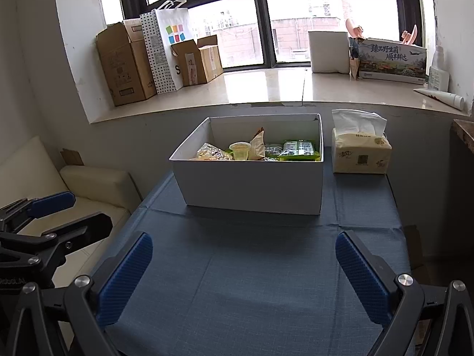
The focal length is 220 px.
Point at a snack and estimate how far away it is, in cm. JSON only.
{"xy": [209, 150], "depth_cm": 50.9}
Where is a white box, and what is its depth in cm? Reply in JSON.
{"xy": [250, 186], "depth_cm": 39.7}
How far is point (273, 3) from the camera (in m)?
0.845
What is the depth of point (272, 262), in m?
0.334
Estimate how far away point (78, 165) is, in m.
1.068
